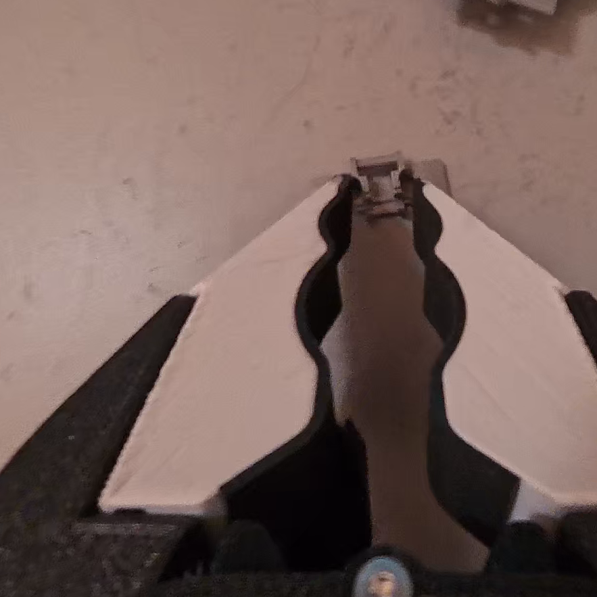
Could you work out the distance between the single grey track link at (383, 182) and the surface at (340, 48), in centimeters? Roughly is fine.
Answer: 4 centimeters
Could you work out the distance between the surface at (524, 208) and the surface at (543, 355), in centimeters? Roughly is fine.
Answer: 8 centimeters
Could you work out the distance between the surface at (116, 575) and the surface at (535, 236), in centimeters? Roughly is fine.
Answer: 13 centimeters
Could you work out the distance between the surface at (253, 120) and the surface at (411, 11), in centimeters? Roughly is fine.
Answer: 6 centimeters
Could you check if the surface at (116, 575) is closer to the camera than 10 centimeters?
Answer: yes
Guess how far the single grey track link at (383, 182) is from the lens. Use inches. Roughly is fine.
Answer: 6 inches
